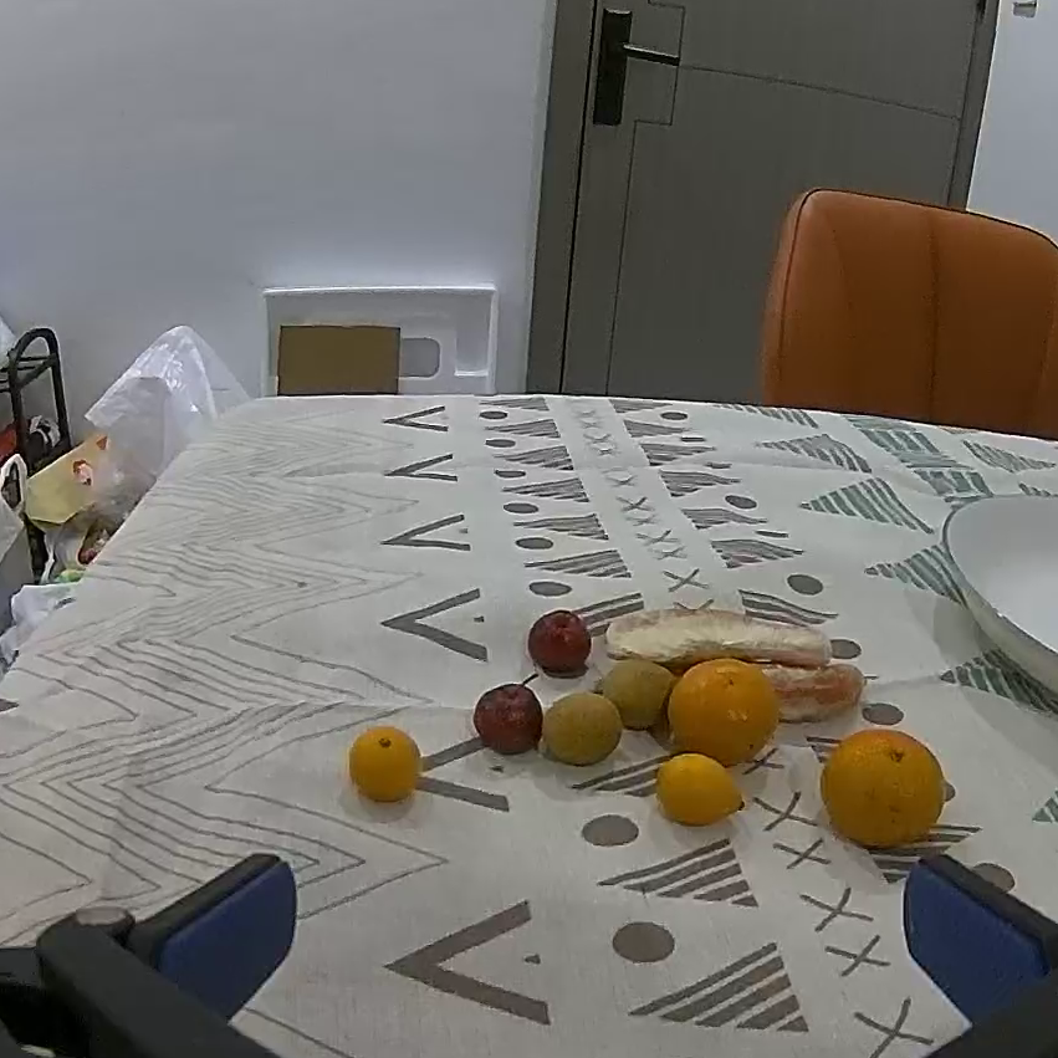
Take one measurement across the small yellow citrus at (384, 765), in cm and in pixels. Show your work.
Real size ≈ 2.5 cm
Opposite edges: (384, 726), (384, 802)
Apparent size = 802 - 726 = 76 px
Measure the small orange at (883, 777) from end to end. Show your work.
Real size ≈ 4.0 cm
Opposite edges: (883, 729), (883, 848)
Apparent size = 848 - 729 = 119 px
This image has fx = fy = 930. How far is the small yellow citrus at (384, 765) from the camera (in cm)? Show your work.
Depth = focal length × real size / apparent size = 930 × 2.5 / 76 = 30.6 cm
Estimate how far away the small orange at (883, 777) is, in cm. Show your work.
Depth = focal length × real size / apparent size = 930 × 4.0 / 119 = 31.3 cm
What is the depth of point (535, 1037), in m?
0.230
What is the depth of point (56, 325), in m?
1.581
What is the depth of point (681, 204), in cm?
165.9
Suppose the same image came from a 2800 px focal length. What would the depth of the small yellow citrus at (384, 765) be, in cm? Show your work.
Depth = focal length × real size / apparent size = 2800 × 2.5 / 76 = 92.1 cm
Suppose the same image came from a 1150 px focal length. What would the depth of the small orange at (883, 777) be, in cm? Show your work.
Depth = focal length × real size / apparent size = 1150 × 4.0 / 119 = 38.7 cm
